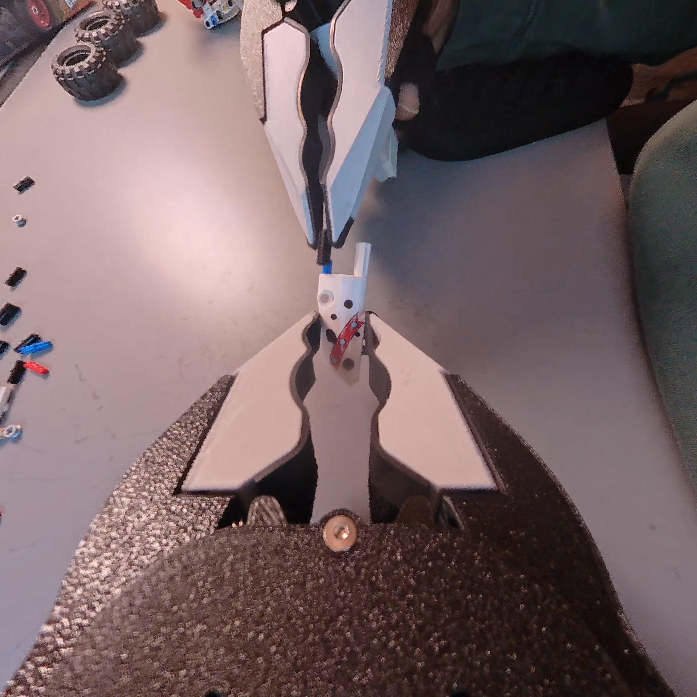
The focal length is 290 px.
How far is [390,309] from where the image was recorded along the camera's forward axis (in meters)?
0.192

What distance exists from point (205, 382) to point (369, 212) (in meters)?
0.168

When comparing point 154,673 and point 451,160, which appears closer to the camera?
point 154,673

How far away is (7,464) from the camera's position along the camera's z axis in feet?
0.578

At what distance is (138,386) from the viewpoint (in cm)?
18.8

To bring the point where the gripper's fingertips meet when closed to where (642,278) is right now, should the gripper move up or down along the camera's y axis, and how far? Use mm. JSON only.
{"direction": "up", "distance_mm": 26}

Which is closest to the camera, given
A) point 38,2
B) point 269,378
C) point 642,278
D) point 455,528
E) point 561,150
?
point 455,528

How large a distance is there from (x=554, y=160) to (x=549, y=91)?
51mm

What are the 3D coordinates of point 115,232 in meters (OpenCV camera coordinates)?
(-0.187, -0.093, 0.235)

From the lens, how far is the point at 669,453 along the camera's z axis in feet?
0.490

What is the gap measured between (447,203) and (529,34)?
11.6 centimetres

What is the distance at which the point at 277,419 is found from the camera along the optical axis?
79 mm

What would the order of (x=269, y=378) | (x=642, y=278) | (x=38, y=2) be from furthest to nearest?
(x=38, y=2), (x=642, y=278), (x=269, y=378)

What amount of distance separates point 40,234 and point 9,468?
186 millimetres

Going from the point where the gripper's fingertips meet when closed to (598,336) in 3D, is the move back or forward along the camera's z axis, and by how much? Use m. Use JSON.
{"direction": "forward", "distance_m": 0.021}

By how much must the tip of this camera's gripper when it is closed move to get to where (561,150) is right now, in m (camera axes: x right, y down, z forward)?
(0.164, -0.138, 0.072)

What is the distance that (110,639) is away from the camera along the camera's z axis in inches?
1.59

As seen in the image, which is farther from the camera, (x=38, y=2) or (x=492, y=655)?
(x=38, y=2)

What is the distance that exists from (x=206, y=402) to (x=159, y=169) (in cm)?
27.4

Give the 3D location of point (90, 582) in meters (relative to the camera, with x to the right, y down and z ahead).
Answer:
(-0.043, 0.039, 0.049)

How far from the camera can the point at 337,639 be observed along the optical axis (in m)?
0.041

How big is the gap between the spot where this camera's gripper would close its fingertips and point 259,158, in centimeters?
19.5

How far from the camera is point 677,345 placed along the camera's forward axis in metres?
0.146

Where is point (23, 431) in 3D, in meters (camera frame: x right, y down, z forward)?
(-0.204, 0.052, 0.183)

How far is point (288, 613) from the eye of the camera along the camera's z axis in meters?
0.043

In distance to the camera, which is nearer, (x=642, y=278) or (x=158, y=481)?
(x=158, y=481)

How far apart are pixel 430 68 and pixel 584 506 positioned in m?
0.226
